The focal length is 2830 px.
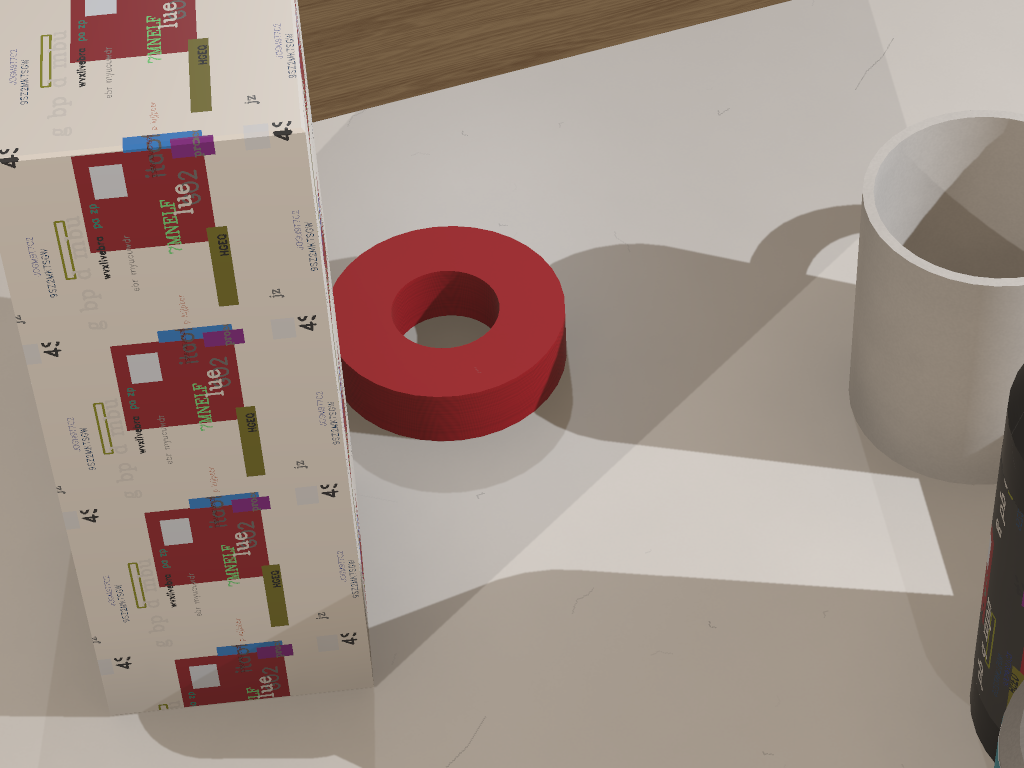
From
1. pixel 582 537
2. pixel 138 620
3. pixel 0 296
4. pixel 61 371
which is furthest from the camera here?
pixel 0 296

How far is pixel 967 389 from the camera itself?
77.6 cm

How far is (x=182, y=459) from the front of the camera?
2.261 feet

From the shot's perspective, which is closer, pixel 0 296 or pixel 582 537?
pixel 582 537

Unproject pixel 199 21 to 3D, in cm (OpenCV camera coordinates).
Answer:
(-7.1, -8.2, 64.3)

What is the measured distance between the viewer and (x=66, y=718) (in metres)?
0.760

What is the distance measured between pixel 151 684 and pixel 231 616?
1.36 inches

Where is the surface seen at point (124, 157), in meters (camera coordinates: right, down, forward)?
(-0.084, -0.049, 0.617)

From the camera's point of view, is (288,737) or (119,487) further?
(288,737)

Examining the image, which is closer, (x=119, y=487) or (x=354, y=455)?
(x=119, y=487)

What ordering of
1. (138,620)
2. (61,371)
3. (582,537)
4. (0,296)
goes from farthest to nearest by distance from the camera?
(0,296) > (582,537) > (138,620) > (61,371)

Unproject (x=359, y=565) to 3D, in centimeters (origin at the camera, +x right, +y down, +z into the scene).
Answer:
(-3.9, 4.7, 73.3)

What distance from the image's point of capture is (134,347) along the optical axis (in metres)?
0.659

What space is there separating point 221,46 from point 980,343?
23.8cm

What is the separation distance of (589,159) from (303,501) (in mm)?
236

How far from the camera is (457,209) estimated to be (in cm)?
89.0

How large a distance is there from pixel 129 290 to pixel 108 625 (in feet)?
0.398

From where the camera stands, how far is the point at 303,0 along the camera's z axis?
7.984 ft

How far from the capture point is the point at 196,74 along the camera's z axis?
63.0 centimetres

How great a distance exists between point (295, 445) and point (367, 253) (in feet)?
0.559

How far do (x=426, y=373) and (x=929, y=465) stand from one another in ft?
0.479

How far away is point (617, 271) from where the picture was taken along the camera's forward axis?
34.20 inches

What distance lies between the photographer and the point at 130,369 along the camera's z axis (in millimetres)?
665
